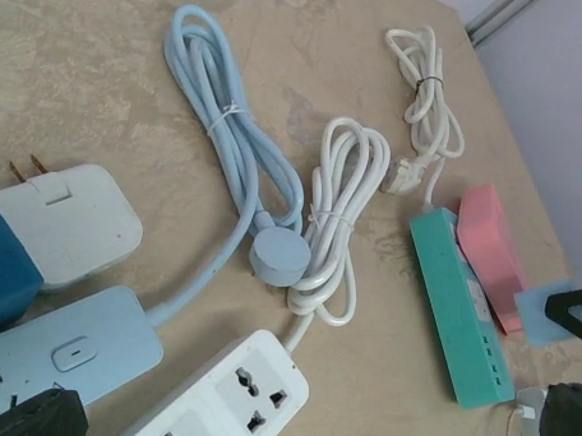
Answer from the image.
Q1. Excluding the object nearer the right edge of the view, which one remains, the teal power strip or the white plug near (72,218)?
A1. the white plug

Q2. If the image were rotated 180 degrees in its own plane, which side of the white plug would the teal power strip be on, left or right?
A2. left

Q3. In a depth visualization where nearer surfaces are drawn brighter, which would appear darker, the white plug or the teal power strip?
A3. the teal power strip

